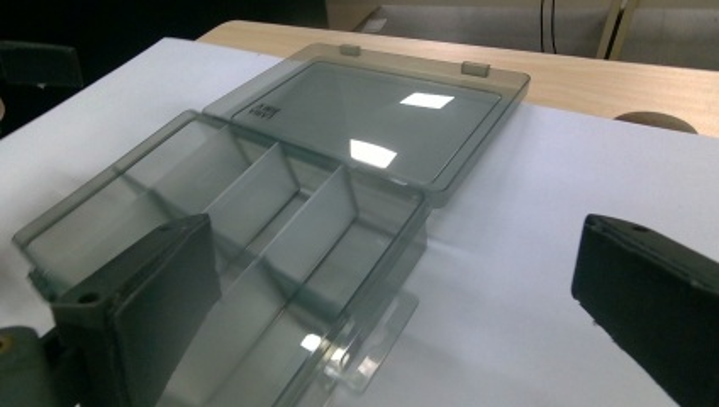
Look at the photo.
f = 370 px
Which is farther out, the surface at (467, 138) or the surface at (133, 372)?
Answer: The surface at (467, 138).
Estimate the camera's range to the surface at (628, 287). Use mm. A rough figure will do.
Answer: 73 mm.
How distant is the surface at (467, 138) from the surface at (412, 90)? Use mm. A rough figure will do.
Answer: 71 mm.
I want the one farther from the camera, the surface at (124, 272) or the surface at (590, 192).
Answer: The surface at (590, 192).
Would you say the surface at (412, 90) sits under 200 mm away from the camera? Return a boolean.
Answer: False
